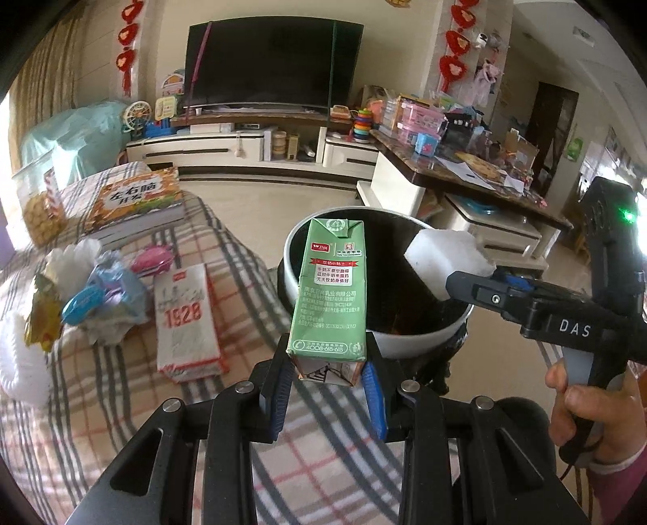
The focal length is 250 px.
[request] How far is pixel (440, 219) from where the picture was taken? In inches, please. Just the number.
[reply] 42.7
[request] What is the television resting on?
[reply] The television is on a low, light-coloured stand with a dark top.
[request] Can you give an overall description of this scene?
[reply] A black gripper is holding a green carton in a home living space, with a plaid-covered surface scattered with packages on the left. A person's hand on the right holds another black gripper device with a white object in its jaws. In the background are a television on a low stand, a cluttered counter and red heart decorations on the walls.
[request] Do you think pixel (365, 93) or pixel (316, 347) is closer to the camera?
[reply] pixel (316, 347)
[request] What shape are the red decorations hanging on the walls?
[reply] They are heart-shaped.
